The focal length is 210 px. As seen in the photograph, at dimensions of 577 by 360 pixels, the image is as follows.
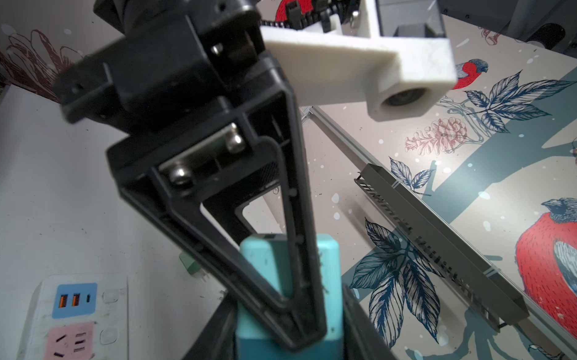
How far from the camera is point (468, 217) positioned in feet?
1.851

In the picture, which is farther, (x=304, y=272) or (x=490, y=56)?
(x=490, y=56)

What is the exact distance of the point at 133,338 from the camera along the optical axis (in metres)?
0.269

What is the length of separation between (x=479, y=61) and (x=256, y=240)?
0.911 m

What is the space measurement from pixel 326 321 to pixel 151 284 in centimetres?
36.2

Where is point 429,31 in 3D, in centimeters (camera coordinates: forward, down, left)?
(8.6, -5.9, -6.0)

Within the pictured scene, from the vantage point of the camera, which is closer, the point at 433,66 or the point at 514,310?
the point at 433,66

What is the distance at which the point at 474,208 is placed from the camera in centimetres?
56.2

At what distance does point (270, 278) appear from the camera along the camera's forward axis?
7.9cm

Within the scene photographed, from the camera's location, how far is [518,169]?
1.758 ft

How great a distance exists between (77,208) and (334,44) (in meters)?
0.436

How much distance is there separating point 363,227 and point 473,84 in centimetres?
54.3

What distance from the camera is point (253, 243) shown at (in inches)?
3.22

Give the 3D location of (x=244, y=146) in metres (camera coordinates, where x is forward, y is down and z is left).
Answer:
(0.068, -0.010, 0.014)

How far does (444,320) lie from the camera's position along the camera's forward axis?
21.16 inches

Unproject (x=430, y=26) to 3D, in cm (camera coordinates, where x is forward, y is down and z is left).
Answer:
(8.5, -6.1, -6.0)

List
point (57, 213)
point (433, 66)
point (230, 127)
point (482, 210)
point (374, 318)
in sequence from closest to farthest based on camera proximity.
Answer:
point (230, 127)
point (433, 66)
point (57, 213)
point (482, 210)
point (374, 318)

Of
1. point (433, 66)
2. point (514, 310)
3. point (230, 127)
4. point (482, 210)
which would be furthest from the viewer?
point (482, 210)

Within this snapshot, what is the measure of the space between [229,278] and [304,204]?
36 mm

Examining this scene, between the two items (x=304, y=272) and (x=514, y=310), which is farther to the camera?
(x=514, y=310)

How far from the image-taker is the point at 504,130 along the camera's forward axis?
1.869ft

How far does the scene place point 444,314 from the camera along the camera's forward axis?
541 millimetres
